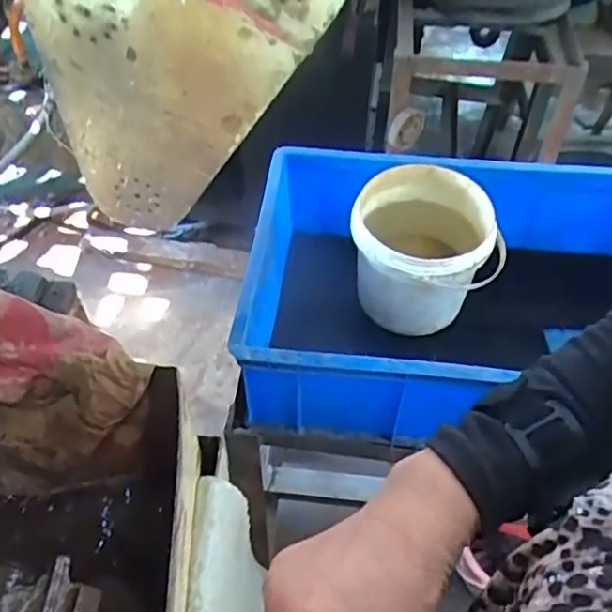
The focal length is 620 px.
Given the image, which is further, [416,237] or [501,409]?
[416,237]

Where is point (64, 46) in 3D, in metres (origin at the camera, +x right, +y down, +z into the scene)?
(-0.465, -0.499, 1.186)

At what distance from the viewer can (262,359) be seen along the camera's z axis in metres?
0.580

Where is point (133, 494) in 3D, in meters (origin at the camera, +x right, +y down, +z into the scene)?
(-0.169, 0.184, 0.603)

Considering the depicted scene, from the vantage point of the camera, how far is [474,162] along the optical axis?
2.504 feet

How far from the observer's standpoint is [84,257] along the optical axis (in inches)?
67.54

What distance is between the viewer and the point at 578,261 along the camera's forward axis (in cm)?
88.3

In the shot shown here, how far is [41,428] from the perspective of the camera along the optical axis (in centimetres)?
51.9

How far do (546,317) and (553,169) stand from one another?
198 mm

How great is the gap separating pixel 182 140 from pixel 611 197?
2.828 ft

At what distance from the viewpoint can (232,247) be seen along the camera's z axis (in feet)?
5.747

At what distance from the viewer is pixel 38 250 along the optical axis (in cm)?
173.8

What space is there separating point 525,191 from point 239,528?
0.541 metres

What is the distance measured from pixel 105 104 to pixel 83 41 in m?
0.131

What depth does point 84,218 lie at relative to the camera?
5.551 feet

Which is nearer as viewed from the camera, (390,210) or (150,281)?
(390,210)

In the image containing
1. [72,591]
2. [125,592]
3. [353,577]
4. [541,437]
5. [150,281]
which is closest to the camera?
[353,577]

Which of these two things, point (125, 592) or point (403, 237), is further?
point (403, 237)

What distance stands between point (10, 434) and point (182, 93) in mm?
893

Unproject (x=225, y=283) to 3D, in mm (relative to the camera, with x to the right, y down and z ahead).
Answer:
(-218, -60, 1676)

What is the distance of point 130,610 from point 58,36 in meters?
1.091

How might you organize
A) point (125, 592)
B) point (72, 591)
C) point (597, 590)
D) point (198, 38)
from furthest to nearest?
point (198, 38) > point (125, 592) > point (72, 591) > point (597, 590)

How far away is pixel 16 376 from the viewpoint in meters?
0.472
